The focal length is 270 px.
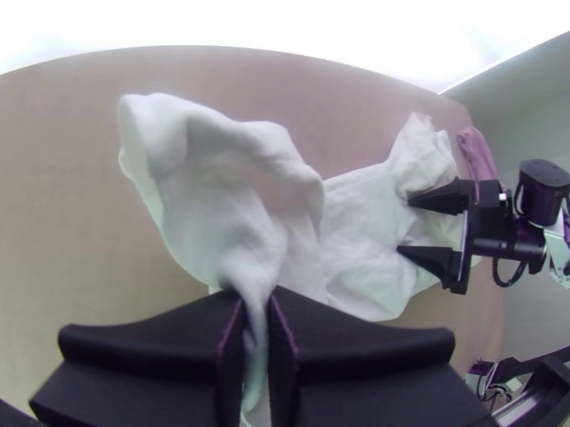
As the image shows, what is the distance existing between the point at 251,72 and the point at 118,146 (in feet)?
0.581

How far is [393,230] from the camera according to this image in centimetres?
32.3

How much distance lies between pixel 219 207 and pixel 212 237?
1.2 centimetres

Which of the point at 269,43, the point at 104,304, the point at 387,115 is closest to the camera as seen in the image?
the point at 104,304

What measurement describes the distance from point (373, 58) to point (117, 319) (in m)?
0.840

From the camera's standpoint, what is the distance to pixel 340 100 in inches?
14.01

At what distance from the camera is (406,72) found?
772mm

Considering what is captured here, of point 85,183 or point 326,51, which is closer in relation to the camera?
point 85,183

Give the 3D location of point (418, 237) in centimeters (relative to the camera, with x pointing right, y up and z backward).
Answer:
(19.1, -3.3, -35.6)

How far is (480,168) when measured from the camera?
0.539 m

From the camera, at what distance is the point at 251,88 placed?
0.290 metres

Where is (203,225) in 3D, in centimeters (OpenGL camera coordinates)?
(-3.3, -0.5, -10.6)

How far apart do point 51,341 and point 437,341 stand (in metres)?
0.270

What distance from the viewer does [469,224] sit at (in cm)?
28.5

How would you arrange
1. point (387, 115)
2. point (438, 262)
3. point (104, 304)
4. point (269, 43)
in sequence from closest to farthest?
1. point (104, 304)
2. point (438, 262)
3. point (387, 115)
4. point (269, 43)

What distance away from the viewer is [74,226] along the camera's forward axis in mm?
183

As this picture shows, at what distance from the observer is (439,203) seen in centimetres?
34.4

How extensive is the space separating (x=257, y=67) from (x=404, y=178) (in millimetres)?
238

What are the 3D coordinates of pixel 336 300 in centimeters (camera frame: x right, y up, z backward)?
(5.5, -9.0, -27.2)

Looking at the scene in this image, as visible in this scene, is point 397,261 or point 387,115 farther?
point 387,115

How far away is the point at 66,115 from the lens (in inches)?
7.41

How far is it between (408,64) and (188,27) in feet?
2.188

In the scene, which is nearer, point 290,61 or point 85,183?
point 85,183
